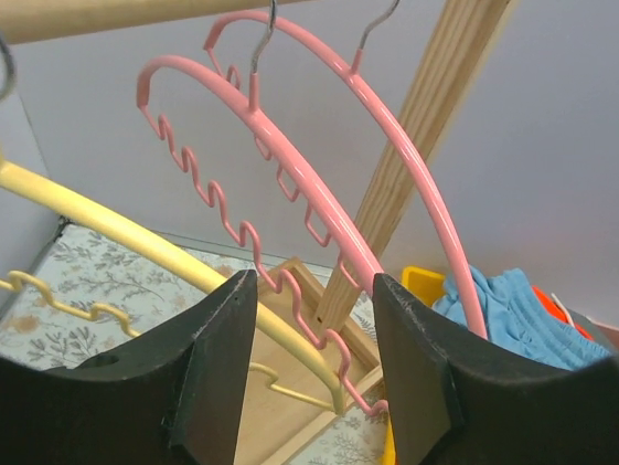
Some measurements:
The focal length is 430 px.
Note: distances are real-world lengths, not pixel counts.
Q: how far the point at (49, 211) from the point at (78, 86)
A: 261 mm.
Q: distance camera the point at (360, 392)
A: 598 mm.
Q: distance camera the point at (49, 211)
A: 748 mm.
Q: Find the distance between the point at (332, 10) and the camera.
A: 483 mm.
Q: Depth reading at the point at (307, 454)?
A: 581 mm.
